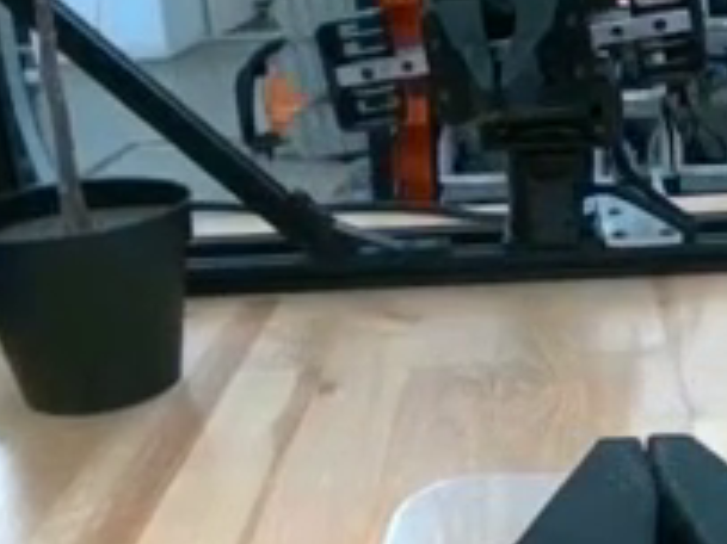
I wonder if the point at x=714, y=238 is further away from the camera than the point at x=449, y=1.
Yep.
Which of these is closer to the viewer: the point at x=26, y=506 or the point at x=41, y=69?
The point at x=26, y=506.
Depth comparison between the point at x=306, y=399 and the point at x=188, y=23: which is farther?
The point at x=188, y=23.
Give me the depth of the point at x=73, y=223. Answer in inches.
About 23.9 inches.
